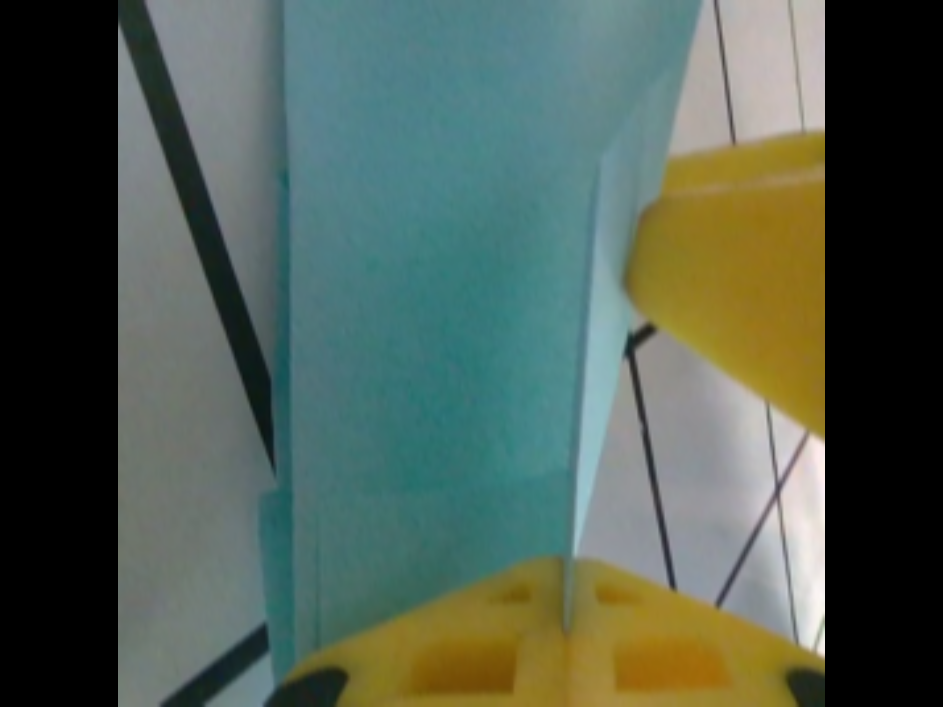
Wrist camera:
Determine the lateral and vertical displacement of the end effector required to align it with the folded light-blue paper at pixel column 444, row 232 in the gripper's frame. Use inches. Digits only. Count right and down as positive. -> [-0.8, -1.4]
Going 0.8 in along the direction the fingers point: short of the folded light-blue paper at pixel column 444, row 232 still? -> Yes.
